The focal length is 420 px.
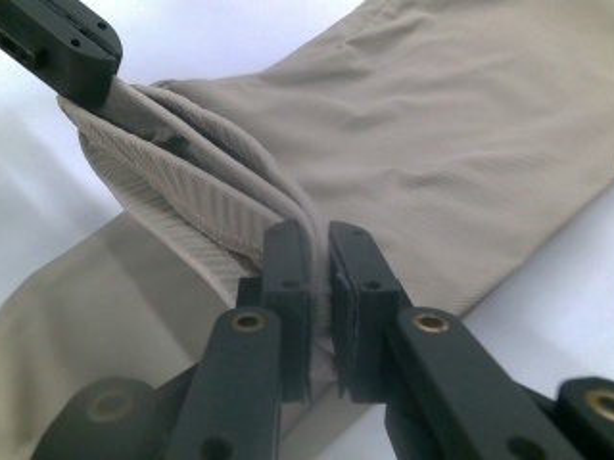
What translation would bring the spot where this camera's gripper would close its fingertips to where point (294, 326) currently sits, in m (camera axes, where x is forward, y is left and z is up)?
(-0.037, 0.003, -0.011)

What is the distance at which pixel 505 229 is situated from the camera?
0.18m

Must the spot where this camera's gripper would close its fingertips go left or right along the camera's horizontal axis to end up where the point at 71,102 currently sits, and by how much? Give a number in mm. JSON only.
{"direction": "left", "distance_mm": 92}

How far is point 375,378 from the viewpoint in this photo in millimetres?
79

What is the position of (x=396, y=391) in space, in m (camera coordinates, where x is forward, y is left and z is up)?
(0.073, -0.015, -0.028)

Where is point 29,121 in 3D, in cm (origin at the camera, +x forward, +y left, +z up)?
(25.7, 18.0, 7.1)

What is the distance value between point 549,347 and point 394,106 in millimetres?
135

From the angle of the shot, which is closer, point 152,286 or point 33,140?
point 152,286

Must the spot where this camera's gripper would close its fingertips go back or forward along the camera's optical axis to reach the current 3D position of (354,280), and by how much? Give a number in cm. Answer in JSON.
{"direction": "back", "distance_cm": 3.3}

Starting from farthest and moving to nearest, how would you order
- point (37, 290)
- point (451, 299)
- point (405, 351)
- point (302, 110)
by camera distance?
point (302, 110) → point (37, 290) → point (451, 299) → point (405, 351)

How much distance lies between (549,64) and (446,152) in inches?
3.61

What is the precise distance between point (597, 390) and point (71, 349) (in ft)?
0.58

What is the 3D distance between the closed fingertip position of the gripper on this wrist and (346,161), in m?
0.10

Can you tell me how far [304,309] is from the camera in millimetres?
76

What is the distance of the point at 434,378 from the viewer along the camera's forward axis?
58 millimetres

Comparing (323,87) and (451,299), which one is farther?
(323,87)

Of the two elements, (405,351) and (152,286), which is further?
(152,286)

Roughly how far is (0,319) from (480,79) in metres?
0.27

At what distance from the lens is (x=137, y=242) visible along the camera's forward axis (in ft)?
0.65

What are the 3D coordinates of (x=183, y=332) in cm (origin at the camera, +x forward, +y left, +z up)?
(16.8, 5.1, -4.2)

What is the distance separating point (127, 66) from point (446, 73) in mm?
208

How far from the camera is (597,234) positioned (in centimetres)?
18.0

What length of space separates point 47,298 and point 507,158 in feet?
0.73

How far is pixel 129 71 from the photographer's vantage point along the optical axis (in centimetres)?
27.6

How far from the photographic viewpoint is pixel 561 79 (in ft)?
0.76

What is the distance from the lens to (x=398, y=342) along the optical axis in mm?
70

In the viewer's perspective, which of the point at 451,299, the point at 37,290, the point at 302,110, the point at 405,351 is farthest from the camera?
the point at 302,110
